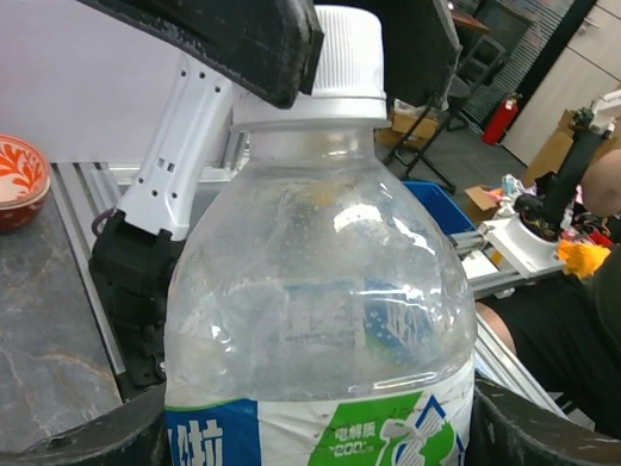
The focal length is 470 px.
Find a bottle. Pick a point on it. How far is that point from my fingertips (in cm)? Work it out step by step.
Where the fingertips would meet: at (332, 346), depth ≈ 14.9 cm
Bottle: at (321, 324), depth ≈ 7.4 cm
Ahead = object depth - fingertip depth = 7.4 - 14.9 = -7.5 cm
Right of the fingertips ≈ -0.1 cm
Down from the fingertips ≈ -1.3 cm
Straight-line distance = √(ahead² + right² + down²) = √((-7.5)² + (-0.1)² + (-1.3)²) = 7.6 cm
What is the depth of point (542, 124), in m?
3.730
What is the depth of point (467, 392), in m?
0.087
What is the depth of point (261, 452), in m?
0.074
